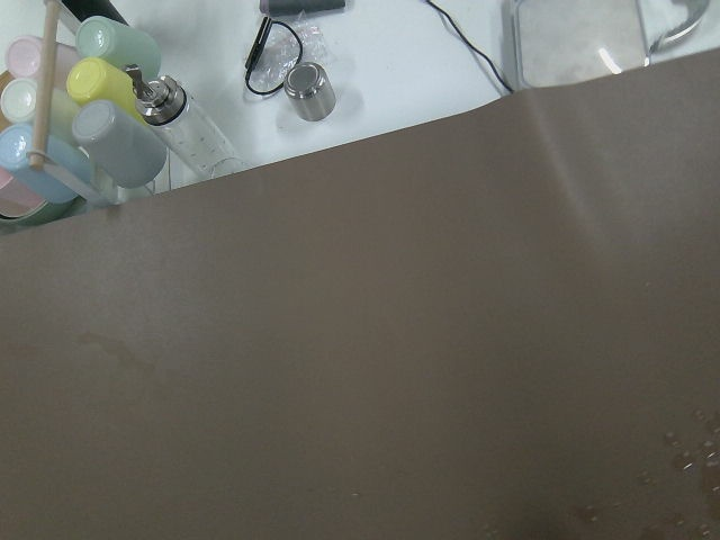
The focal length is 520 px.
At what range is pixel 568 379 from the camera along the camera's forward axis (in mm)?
422

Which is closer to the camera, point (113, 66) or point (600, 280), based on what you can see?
point (600, 280)

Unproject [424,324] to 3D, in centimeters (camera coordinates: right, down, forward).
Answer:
(5.7, 4.6, 46.4)

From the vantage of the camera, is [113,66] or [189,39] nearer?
[113,66]

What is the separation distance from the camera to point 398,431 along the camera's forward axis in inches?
17.30

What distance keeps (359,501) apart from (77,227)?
42.8 cm

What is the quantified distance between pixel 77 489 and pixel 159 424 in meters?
0.10

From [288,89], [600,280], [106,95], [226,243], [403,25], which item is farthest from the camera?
[403,25]

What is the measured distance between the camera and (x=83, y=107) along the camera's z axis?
567mm

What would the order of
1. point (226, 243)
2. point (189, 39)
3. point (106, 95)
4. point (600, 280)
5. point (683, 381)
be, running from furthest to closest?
point (189, 39) > point (106, 95) > point (226, 243) > point (600, 280) > point (683, 381)

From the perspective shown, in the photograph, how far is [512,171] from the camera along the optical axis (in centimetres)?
49.0

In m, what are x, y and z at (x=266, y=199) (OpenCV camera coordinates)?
(-0.098, -0.076, 0.543)

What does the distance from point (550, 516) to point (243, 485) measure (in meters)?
0.25

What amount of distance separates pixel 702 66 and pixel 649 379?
29.8cm

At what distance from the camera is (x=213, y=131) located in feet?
1.96

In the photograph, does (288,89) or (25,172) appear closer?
(25,172)

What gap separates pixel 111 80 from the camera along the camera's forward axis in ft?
1.90

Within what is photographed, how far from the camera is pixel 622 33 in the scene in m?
0.59

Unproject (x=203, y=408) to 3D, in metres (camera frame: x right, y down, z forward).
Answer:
(-0.146, 0.126, 0.486)

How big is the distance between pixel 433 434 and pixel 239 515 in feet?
0.59

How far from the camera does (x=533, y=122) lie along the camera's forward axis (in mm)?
498

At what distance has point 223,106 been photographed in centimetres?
73.2

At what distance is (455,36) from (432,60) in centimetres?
4.5
